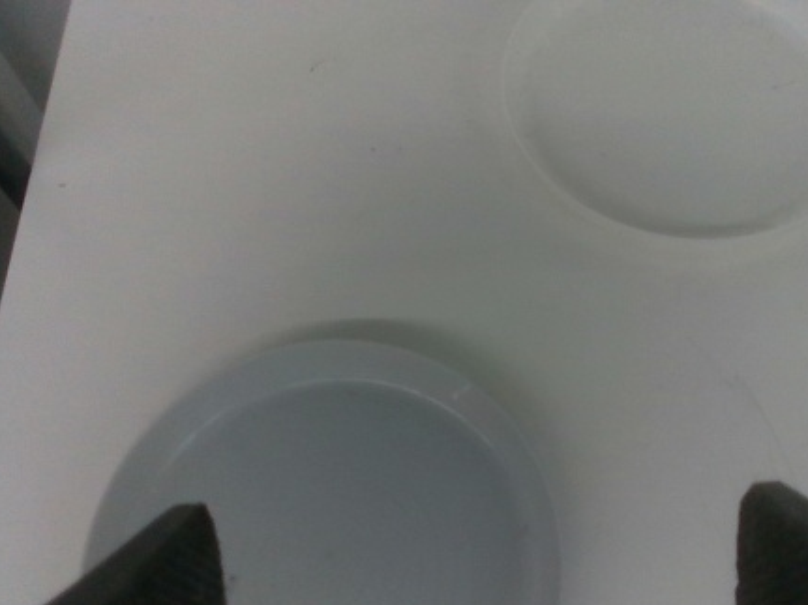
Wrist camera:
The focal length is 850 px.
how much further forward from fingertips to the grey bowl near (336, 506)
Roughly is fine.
204 mm.
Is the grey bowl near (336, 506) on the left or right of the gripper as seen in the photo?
Left.
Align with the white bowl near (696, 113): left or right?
Right.
